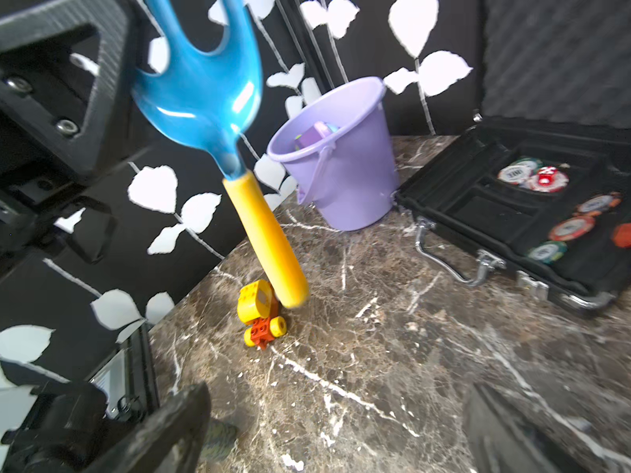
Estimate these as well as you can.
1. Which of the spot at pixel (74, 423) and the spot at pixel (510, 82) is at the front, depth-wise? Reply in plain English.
Looking at the spot at pixel (74, 423) and the spot at pixel (510, 82), the camera sits closer to the spot at pixel (74, 423).
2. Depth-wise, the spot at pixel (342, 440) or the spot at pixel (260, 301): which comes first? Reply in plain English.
The nearer to the camera, of the spot at pixel (342, 440) and the spot at pixel (260, 301), is the spot at pixel (342, 440).
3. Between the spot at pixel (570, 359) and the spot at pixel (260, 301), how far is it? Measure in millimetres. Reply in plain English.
From the spot at pixel (260, 301) to the spot at pixel (570, 359) it is 364mm.
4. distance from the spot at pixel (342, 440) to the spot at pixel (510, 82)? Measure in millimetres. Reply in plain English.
A straight line from the spot at pixel (342, 440) to the spot at pixel (510, 82) would be 514mm long.
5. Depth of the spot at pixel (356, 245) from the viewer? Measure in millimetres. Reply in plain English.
The distance between the lens and the spot at pixel (356, 245) is 463mm.
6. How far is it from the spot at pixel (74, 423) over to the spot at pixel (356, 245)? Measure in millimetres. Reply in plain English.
From the spot at pixel (74, 423) to the spot at pixel (356, 245) it is 425mm.
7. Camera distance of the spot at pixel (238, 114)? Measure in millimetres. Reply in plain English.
The spot at pixel (238, 114) has a depth from the camera of 145mm.
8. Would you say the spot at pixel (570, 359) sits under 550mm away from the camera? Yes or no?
Yes.
